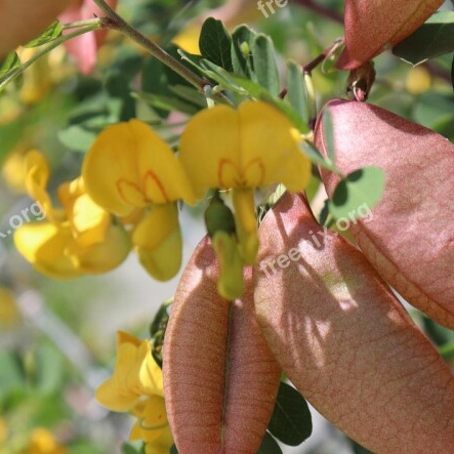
From where the picture was taken, the flower petal @ <133, 169> is about 23.3 cm away.
From the viewpoint of this photo, the yellow flower @ <243, 159> is 22.8 cm away.
The camera sees the seed pod @ <215, 378> at a depth of 24.3 cm.
Comparing the point at <218, 326> and the point at <85, 227>, the more distant object is the point at <85, 227>.
The estimated depth of the point at <406, 294> from the camera is 24.1 cm.
The Euclidean distance from the yellow flower @ <243, 159> to the seed pod @ <215, 378> measures 4.3 cm.
